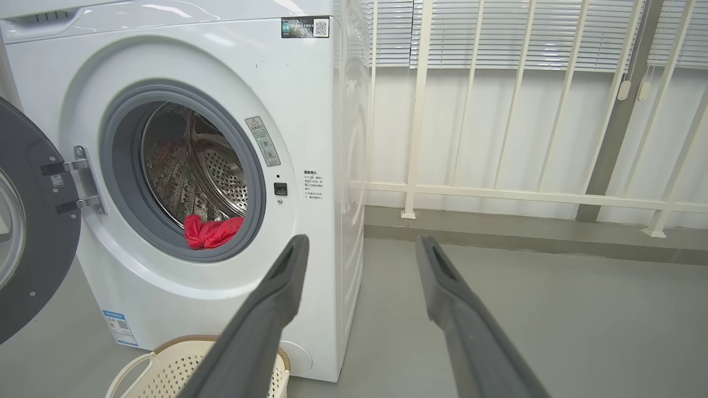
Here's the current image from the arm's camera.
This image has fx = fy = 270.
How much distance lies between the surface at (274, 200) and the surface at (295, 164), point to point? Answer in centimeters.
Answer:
8.8cm
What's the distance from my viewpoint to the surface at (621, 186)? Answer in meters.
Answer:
1.303m
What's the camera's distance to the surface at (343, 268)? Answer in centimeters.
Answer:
56.2cm
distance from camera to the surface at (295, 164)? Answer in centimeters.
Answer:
42.8cm
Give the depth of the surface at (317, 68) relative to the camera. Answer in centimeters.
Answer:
37.3cm
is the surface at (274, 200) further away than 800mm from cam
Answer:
Nope
